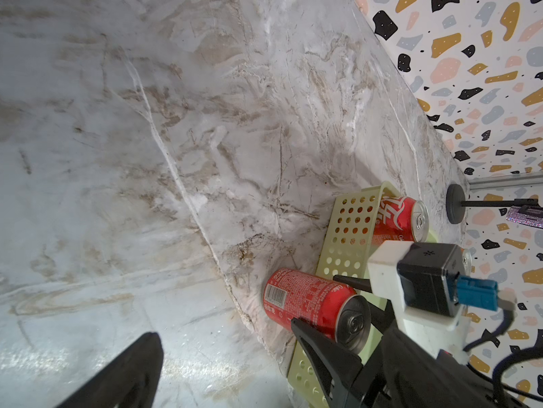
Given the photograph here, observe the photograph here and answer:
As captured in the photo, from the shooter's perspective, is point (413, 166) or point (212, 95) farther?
point (413, 166)

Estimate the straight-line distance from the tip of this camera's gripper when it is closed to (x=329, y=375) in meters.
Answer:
0.13

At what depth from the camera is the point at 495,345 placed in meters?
0.67

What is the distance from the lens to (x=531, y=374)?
1.981 feet

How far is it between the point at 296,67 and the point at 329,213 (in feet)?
0.69

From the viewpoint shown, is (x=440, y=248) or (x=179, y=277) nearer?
(x=440, y=248)

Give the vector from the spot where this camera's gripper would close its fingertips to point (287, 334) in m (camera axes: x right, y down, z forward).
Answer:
(0.023, 0.115, 0.216)

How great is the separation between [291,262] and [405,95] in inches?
18.22

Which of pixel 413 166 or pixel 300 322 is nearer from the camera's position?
pixel 300 322

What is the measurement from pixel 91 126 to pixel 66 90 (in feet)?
0.10

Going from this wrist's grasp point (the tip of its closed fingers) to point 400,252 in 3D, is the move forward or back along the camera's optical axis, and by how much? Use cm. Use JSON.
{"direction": "forward", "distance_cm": 7.8}

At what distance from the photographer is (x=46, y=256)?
17.7cm

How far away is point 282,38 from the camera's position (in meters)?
0.32

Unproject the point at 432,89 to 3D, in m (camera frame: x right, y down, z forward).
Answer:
(0.380, -0.252, 0.549)

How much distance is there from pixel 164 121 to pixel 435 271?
25.8 centimetres

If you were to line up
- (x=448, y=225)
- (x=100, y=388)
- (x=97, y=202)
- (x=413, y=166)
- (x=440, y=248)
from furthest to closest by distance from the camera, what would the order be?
(x=448, y=225), (x=413, y=166), (x=97, y=202), (x=440, y=248), (x=100, y=388)

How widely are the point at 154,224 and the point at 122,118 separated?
94 mm

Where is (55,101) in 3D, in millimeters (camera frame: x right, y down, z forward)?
(-172, -76, 185)

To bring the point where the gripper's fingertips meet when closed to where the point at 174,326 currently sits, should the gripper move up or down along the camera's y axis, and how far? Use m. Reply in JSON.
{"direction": "down", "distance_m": 0.062}

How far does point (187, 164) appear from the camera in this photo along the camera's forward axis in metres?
0.24

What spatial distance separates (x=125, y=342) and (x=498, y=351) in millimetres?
965

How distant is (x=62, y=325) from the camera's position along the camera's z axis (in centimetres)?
18.0

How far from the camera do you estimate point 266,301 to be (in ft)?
0.90

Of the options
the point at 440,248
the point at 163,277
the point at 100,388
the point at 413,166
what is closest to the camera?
the point at 100,388

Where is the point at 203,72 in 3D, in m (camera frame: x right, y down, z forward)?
(-0.075, -0.134, 0.257)

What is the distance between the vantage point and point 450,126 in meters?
0.63

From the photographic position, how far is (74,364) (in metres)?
0.18
